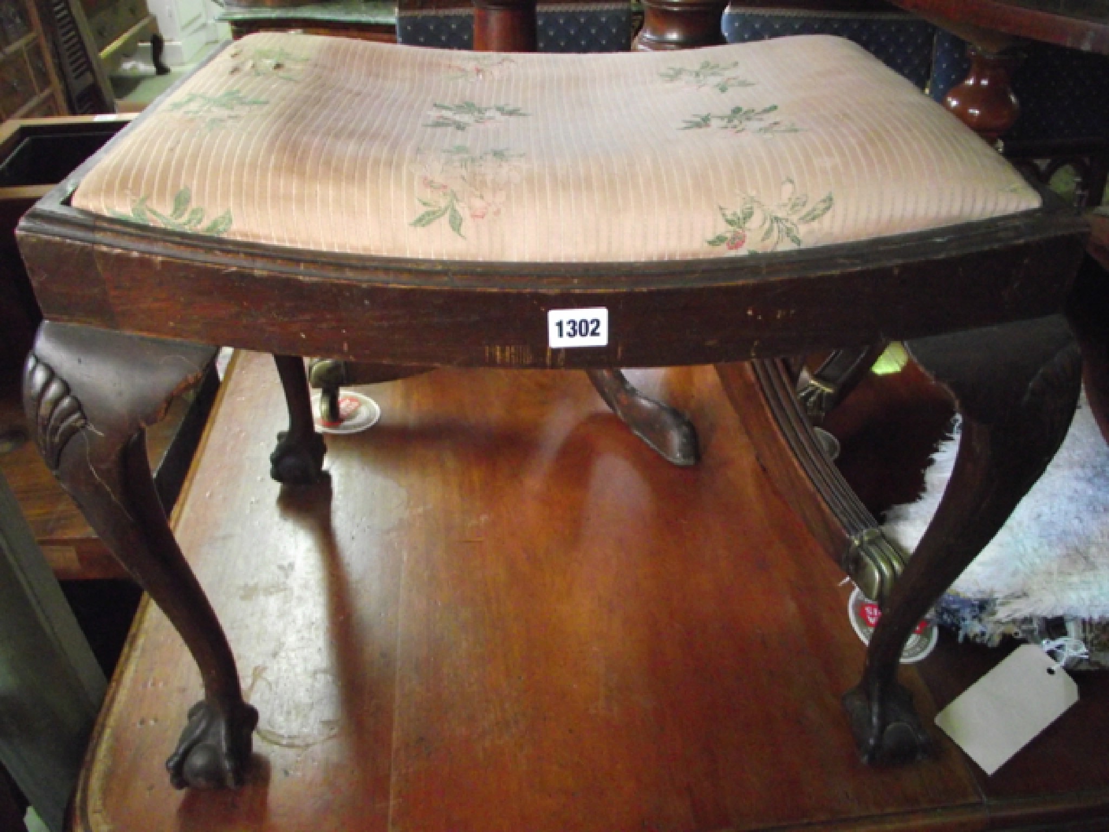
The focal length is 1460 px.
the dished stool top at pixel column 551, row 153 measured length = 452 millimeters.
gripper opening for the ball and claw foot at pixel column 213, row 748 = 46 millimeters.
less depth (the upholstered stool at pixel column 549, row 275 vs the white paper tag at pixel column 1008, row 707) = The upholstered stool.
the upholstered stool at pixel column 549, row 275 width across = 512 millimeters.
